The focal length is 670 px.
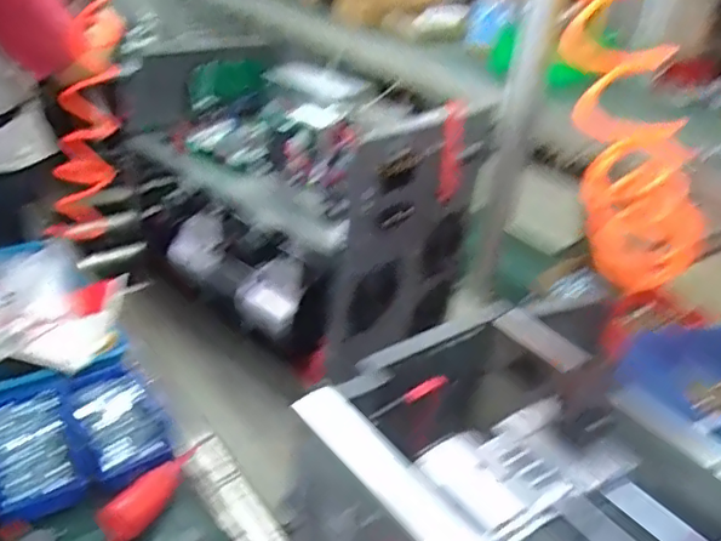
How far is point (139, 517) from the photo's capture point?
0.781m

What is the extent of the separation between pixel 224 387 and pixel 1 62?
0.855m

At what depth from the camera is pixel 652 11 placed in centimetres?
135.3

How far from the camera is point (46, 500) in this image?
79.9 centimetres

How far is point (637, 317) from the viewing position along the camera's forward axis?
54.48 inches

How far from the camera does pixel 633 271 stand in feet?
2.921

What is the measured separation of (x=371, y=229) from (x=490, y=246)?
487mm

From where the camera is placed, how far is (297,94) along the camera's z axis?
106.8 cm

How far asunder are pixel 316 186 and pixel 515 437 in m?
0.509

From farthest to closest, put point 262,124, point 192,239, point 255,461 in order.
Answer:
point 255,461, point 192,239, point 262,124

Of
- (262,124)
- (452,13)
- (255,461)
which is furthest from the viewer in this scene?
(452,13)

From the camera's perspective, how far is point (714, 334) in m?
1.236

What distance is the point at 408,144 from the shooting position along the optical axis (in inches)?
34.57

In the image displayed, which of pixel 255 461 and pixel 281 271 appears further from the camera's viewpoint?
pixel 255 461

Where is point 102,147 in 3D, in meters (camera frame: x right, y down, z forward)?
(-0.560, -0.267, 1.438)

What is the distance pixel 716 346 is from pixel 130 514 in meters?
1.021

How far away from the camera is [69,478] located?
82.1cm

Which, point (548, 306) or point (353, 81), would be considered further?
point (353, 81)

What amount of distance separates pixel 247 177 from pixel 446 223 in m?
0.321

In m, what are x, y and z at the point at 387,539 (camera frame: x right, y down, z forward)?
(0.021, 0.215, 0.541)

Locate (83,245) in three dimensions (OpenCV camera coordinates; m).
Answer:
(-0.596, -0.054, 1.420)

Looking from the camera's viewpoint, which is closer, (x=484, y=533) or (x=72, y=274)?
(x=484, y=533)

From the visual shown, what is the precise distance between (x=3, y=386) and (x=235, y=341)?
25.48 inches
